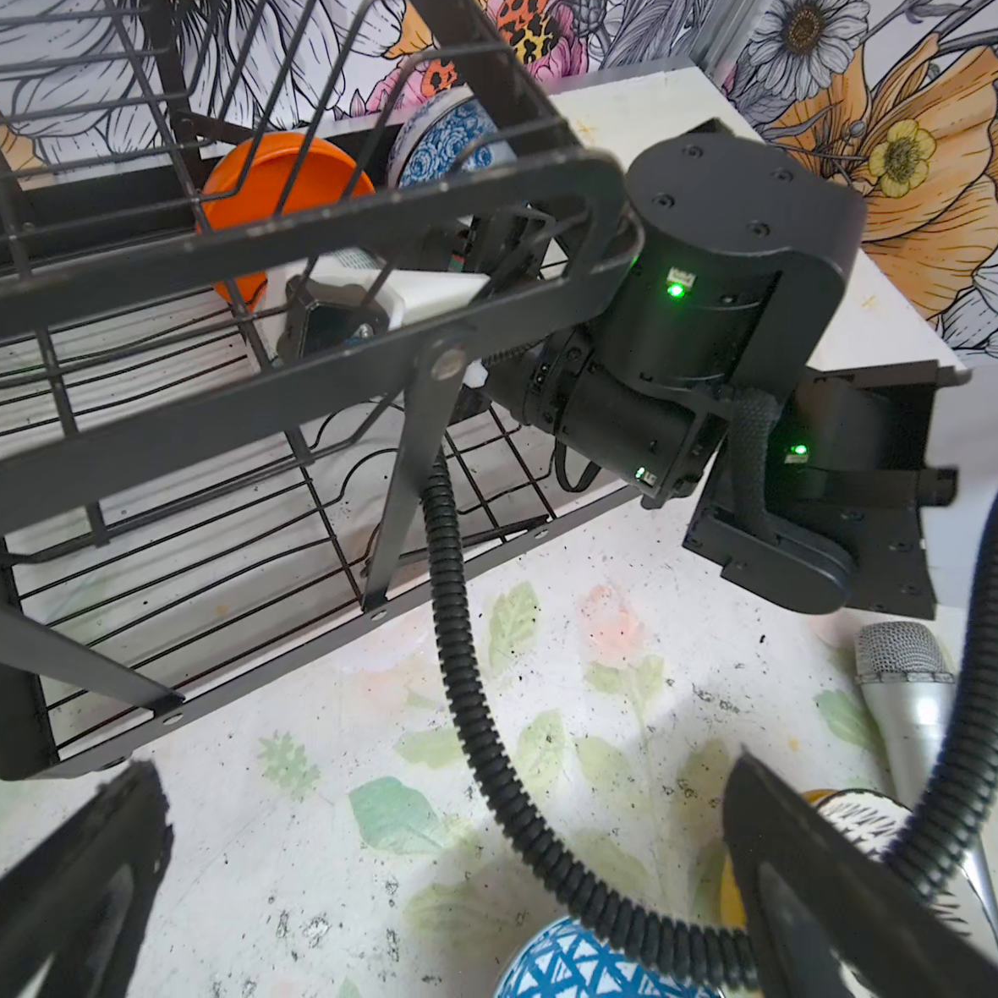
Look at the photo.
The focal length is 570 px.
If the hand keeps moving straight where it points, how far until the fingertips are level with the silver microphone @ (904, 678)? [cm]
~18.4 cm

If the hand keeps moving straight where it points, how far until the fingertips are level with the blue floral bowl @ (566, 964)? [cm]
~8.1 cm

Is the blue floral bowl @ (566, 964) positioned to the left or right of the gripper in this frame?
Right

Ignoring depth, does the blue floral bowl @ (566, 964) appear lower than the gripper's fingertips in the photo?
Yes

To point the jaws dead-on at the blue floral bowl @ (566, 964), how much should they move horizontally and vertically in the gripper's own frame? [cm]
Right 5.8 cm; down 22.7 cm

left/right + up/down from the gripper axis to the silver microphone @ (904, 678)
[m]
Right 0.273 m; down 0.165 m

